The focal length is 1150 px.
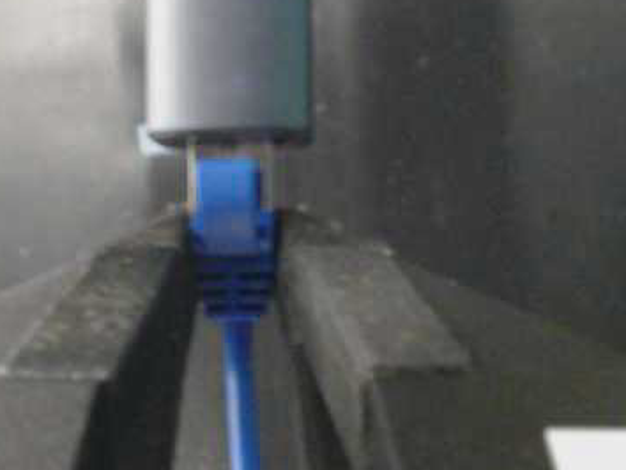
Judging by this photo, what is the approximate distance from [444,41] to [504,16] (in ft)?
0.042

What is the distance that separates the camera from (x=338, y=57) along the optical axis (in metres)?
0.231

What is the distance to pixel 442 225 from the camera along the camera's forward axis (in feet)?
0.736

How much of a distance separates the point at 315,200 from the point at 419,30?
0.132 ft

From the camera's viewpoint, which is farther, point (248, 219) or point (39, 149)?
point (39, 149)

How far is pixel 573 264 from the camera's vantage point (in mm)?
222

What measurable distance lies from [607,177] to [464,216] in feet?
0.092

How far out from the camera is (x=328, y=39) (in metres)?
0.232

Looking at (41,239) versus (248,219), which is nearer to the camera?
(248,219)

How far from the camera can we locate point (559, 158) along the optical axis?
0.225 m

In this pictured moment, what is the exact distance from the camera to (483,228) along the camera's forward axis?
0.734ft

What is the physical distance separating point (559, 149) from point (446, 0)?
37 mm

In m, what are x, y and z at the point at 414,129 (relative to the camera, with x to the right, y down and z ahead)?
(0.020, -0.021, 0.228)

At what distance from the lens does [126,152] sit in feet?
0.759

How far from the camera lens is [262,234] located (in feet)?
0.509

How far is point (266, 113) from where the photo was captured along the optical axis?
15.7 cm

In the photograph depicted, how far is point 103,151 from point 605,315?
103 mm

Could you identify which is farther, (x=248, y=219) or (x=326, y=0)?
(x=326, y=0)

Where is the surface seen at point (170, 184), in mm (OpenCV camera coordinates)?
(-29, -10, 230)

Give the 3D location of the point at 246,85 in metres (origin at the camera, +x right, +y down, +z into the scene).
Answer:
(-0.009, -0.021, 0.157)

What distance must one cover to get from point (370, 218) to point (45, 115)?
0.231 feet
